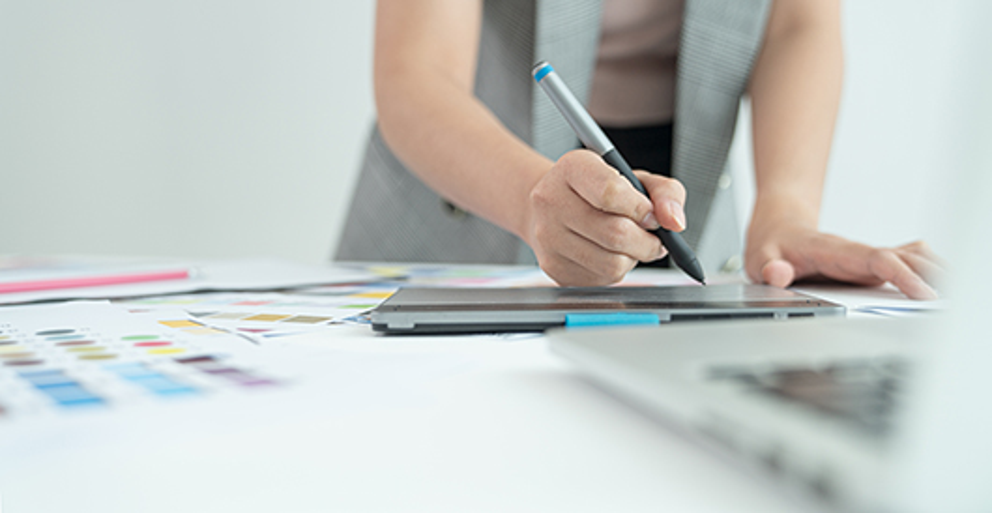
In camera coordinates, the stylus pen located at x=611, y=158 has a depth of 0.439 m.
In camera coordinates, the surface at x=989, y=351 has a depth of 0.172 m.
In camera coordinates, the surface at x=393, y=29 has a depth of 0.625 m.
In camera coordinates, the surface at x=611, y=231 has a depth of 0.418 m.
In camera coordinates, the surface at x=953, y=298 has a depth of 0.172 m.
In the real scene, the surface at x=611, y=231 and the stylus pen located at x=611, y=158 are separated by 0.044 m, point to point.
